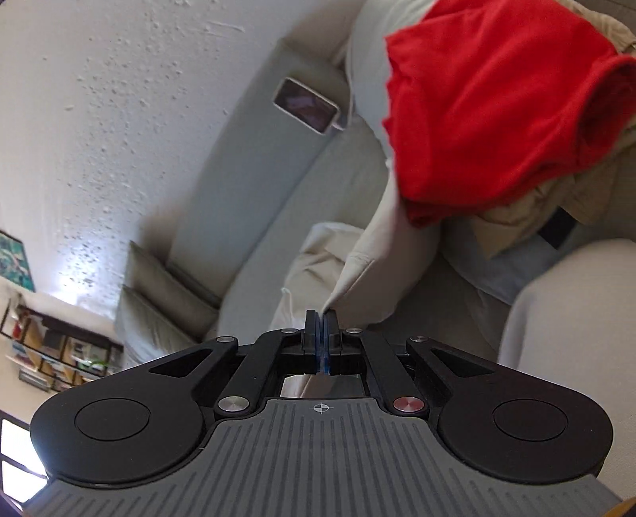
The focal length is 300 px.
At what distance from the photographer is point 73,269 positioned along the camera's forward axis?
1.11 m

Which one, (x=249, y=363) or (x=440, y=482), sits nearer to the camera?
(x=440, y=482)

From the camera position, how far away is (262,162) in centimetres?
72.2

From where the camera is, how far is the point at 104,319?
1.46 metres

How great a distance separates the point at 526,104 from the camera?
124 millimetres

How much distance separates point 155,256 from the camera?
1108 mm

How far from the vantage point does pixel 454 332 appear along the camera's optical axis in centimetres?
22.8

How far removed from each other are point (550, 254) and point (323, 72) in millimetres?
594

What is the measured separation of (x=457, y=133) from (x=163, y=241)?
3.825ft

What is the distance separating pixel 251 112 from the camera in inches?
25.85

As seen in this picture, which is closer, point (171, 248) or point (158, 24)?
point (158, 24)

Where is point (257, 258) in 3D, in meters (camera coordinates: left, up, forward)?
(0.183, -0.015, 0.783)

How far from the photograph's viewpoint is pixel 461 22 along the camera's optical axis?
160 millimetres

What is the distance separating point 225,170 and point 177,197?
30.0 centimetres

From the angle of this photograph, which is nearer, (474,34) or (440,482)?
(440,482)

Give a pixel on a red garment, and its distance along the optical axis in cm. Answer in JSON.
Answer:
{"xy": [497, 111], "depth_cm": 13.9}

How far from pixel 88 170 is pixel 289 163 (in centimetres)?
76.7

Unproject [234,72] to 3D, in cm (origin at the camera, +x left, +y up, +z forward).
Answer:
(24.6, 48.6, 66.9)
